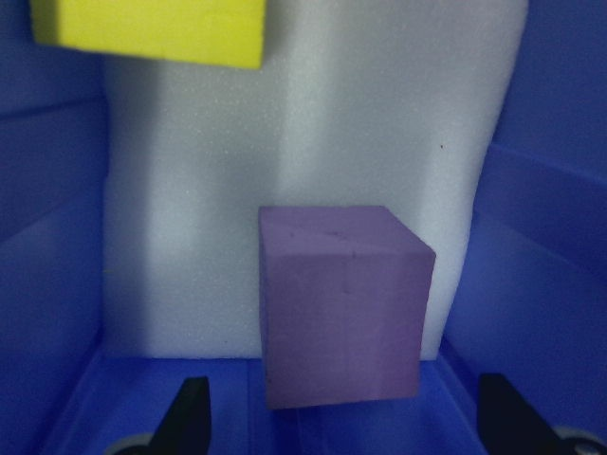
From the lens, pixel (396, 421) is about 0.202 metres away.
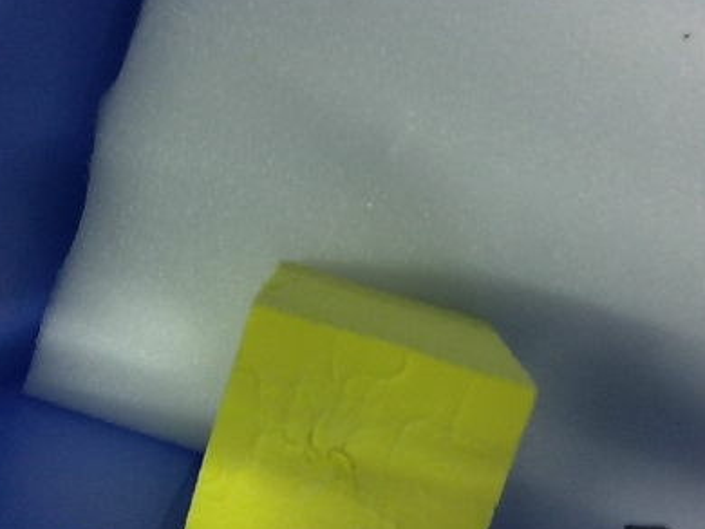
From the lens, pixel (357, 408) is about 0.173 metres away.
